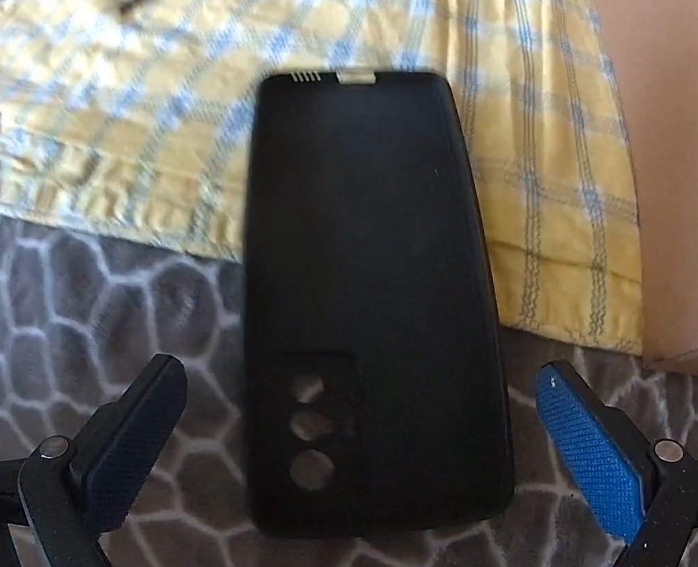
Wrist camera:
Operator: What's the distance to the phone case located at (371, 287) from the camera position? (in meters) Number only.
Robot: 0.130
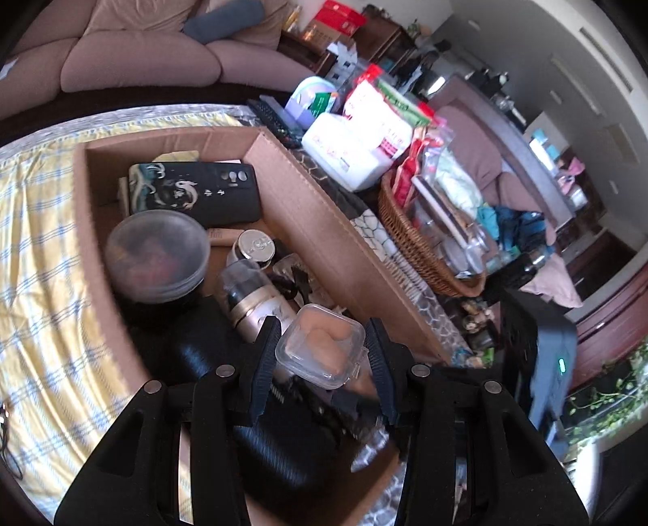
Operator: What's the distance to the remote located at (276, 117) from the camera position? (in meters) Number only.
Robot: 0.466
